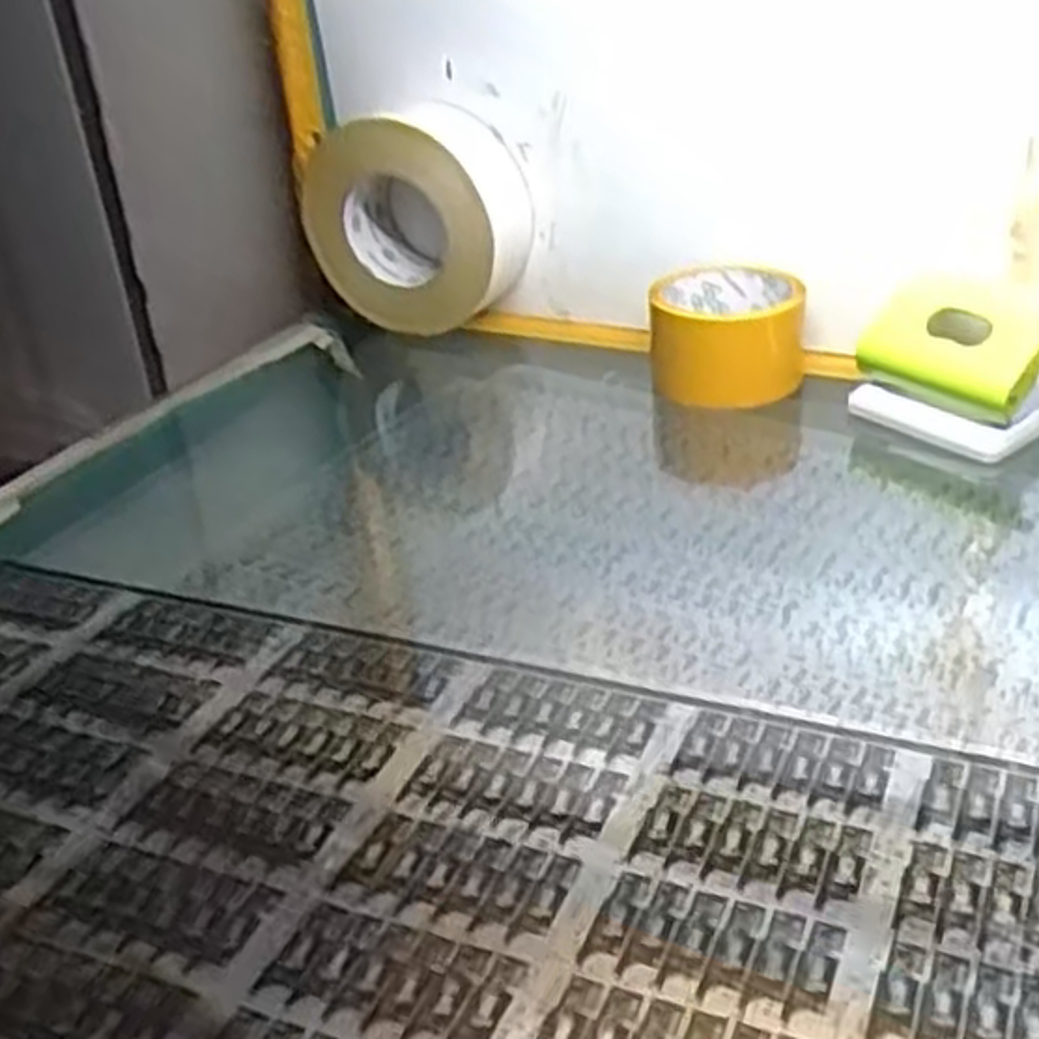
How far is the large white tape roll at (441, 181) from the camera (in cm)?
79.1
